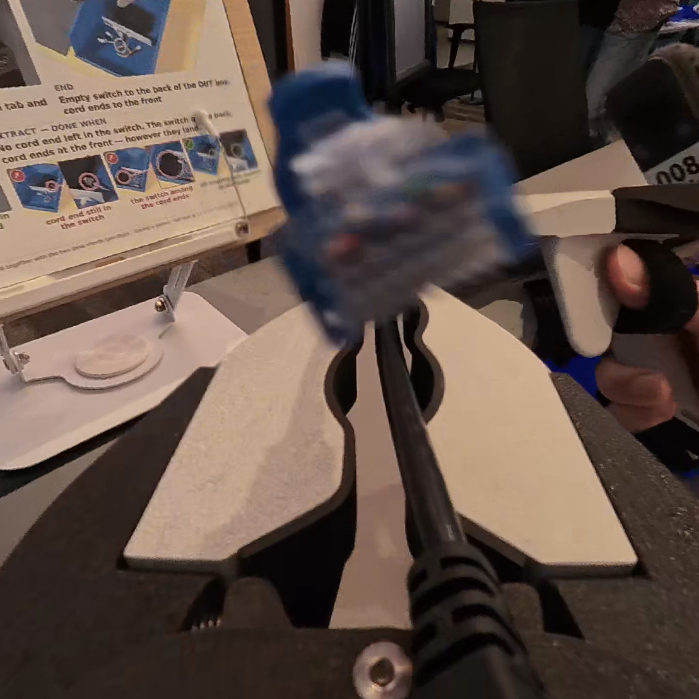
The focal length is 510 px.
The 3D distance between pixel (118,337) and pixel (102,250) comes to 0.174 metres.
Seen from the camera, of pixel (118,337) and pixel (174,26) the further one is pixel (118,337).
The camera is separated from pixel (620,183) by 0.971 metres.
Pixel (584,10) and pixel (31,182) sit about 2.470 metres from each other.
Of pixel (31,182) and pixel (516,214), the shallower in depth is pixel (516,214).
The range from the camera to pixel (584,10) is 2.007 metres.
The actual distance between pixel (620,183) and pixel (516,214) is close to 1.016 metres.
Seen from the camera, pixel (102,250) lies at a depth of 0.358 metres.
